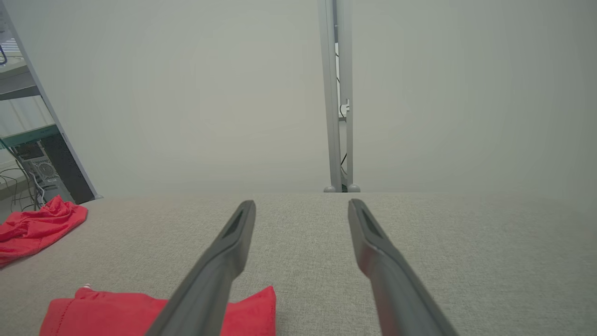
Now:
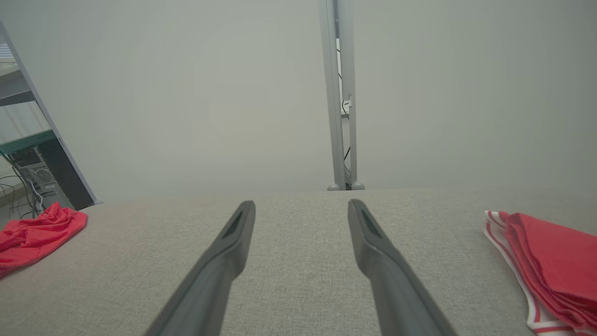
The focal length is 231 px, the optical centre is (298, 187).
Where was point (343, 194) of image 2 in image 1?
[337, 196]
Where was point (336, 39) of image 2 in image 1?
[335, 43]
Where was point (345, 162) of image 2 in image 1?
[342, 165]
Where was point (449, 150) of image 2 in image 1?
[444, 156]
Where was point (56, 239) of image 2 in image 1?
[57, 231]
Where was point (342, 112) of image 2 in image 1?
[339, 115]
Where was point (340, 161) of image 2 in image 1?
[337, 164]
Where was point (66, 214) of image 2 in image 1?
[67, 208]
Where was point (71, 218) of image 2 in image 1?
[72, 211]
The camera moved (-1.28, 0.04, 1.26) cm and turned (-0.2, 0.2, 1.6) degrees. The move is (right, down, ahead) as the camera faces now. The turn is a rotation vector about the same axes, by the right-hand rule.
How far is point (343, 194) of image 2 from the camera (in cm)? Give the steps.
Same point in image 1: (337, 196)
Lens distortion: small
With the camera's turn undone = (337, 196) rotated by (0.2, -0.2, -1.6) degrees = (336, 194)
Disparity in x = 336 - 343 = -7 px, too small to triangulate
Depth ≈ 41.5 cm
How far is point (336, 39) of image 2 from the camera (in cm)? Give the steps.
Same point in image 1: (335, 43)
Lens distortion: small
With the camera's turn undone = (335, 43) rotated by (0.2, -0.2, -1.6) degrees = (330, 41)
Disparity in x = 330 - 336 = -6 px, too small to triangulate
Depth ≈ 56.1 cm
